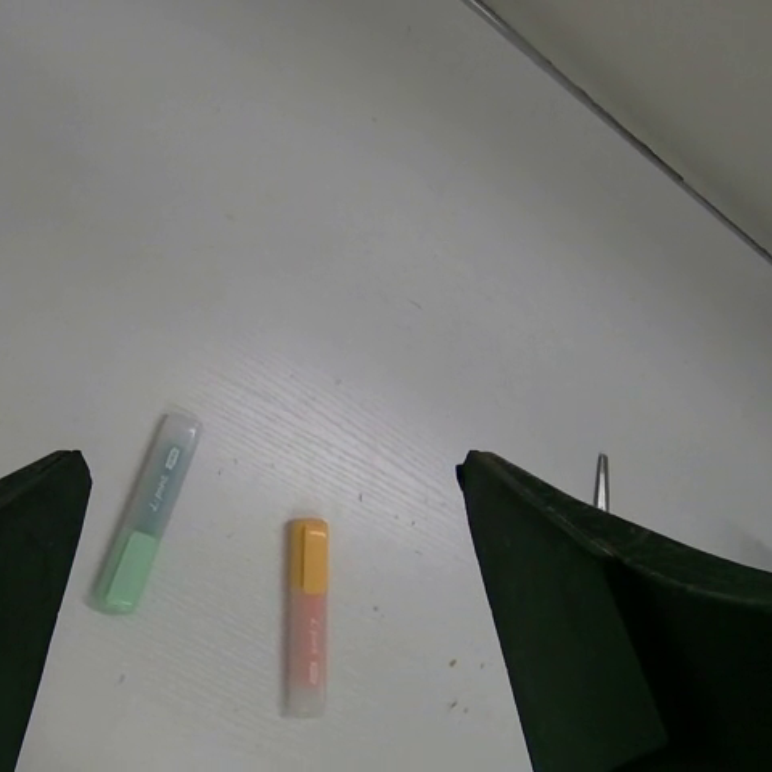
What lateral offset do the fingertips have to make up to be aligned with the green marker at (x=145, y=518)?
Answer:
3.2 in left
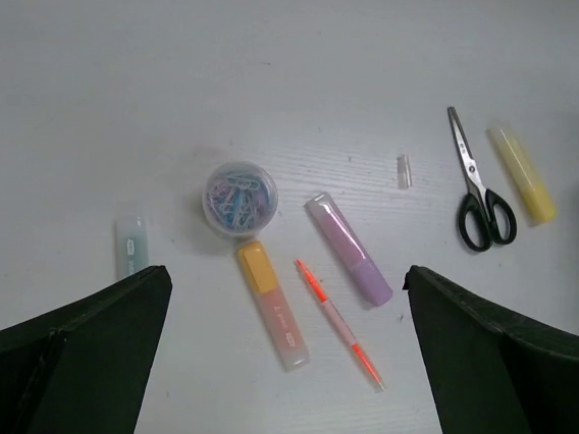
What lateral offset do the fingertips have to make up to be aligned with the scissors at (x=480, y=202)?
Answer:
7.5 in right
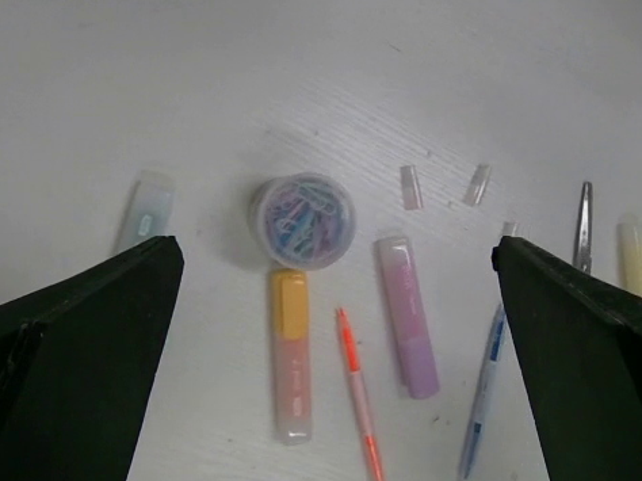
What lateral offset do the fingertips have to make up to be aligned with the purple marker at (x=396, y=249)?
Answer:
1.3 in right
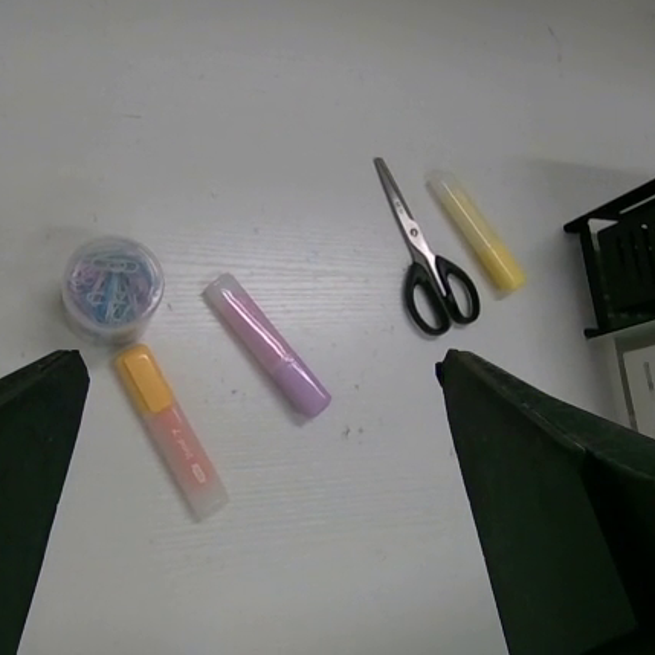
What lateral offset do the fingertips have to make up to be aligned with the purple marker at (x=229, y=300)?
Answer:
1.3 in left
